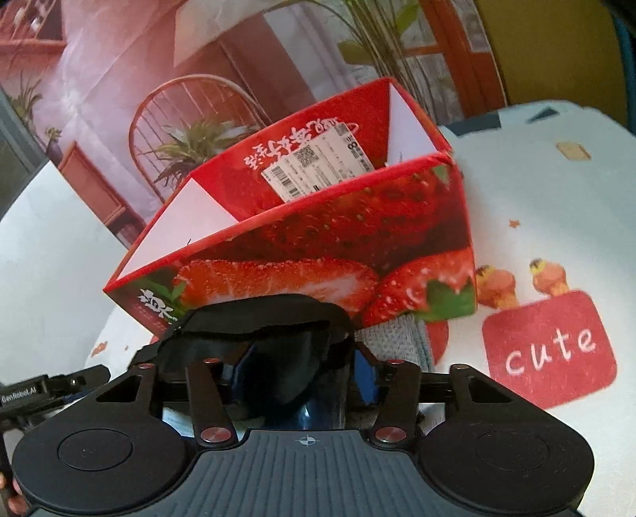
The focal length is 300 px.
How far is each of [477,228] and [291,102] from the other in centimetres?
49.2

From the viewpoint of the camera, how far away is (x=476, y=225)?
0.249m

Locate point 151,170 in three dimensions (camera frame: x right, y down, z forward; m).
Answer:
(-0.437, -0.305, 0.722)

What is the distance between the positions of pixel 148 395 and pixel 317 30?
0.628m

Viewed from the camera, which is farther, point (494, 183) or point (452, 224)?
point (494, 183)

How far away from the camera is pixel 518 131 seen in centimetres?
31.0

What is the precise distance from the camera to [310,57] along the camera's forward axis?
0.474 meters

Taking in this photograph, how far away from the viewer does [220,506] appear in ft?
0.121

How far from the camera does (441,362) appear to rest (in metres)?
0.188

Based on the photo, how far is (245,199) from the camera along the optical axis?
42.0 cm

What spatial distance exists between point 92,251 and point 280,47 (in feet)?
3.519

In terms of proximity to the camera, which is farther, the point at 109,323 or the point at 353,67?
the point at 109,323

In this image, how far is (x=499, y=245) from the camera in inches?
8.67

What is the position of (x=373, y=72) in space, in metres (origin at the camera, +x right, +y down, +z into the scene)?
(0.134, -0.408, 0.479)

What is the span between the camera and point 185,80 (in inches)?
20.68

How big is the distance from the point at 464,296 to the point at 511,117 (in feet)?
1.271

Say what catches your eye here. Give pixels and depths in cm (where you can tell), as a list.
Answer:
- mask (254, 318)
- box (318, 223): 15.5 cm

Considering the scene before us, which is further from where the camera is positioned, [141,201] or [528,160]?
[141,201]
